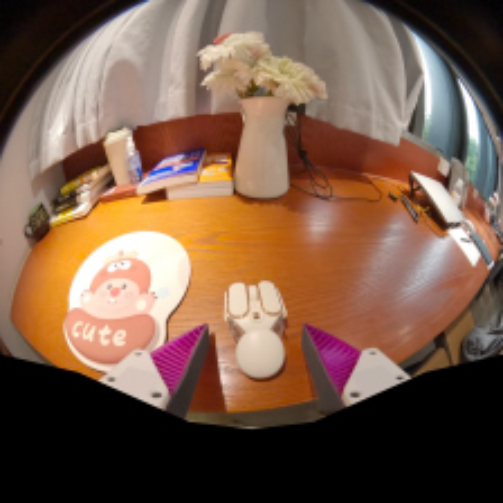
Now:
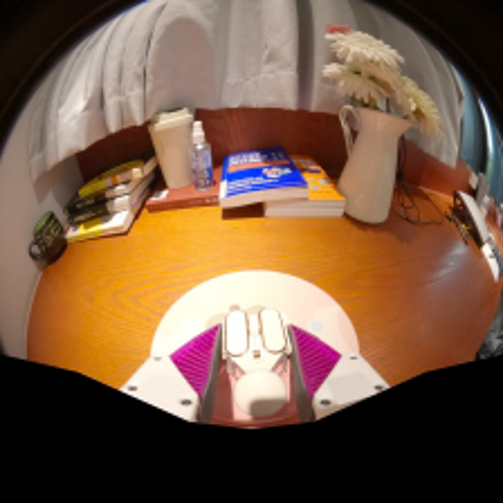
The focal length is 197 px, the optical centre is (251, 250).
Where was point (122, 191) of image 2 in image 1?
[86, 188]
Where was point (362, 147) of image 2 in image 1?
[247, 132]
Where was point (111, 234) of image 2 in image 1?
[76, 218]
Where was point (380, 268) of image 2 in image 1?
[249, 229]
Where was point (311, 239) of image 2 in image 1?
[195, 211]
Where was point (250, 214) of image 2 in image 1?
[161, 198]
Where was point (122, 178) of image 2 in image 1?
[86, 179]
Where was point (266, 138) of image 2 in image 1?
[191, 141]
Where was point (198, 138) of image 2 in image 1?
[130, 148]
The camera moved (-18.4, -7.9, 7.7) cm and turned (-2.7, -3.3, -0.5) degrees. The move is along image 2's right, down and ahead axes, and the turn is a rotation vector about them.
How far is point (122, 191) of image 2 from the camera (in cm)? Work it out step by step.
Same point in image 1: (86, 188)
Lens distortion: too large to triangulate
Depth ≈ 30.7 cm
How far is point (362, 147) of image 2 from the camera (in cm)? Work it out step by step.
Same point in image 1: (247, 132)
Lens distortion: too large to triangulate
Depth ≈ 26.5 cm
